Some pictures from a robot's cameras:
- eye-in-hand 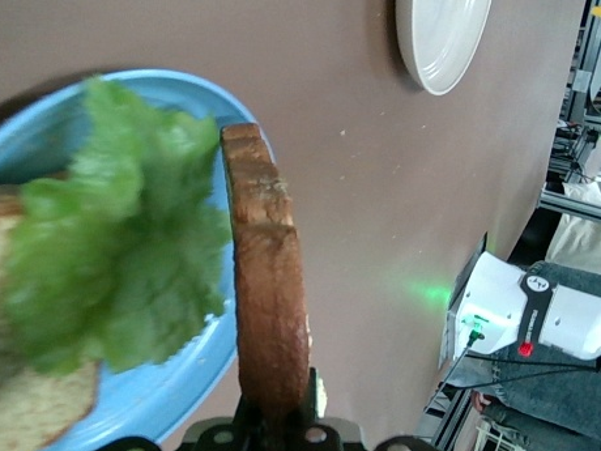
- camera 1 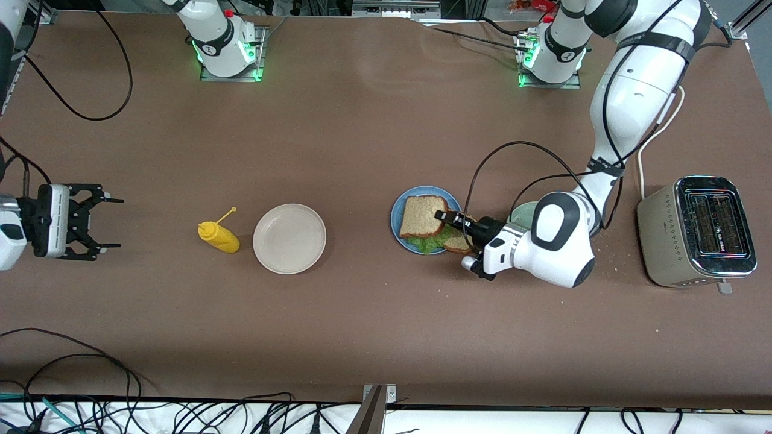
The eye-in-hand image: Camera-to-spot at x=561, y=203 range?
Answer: approximately 136.9 cm
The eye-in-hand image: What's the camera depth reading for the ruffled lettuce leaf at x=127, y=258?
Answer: approximately 18.6 cm
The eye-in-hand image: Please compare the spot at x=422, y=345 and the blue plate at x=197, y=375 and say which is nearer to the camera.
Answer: the blue plate at x=197, y=375
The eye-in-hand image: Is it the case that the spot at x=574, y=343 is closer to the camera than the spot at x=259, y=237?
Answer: nope
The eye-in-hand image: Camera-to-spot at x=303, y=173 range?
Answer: approximately 37.1 cm
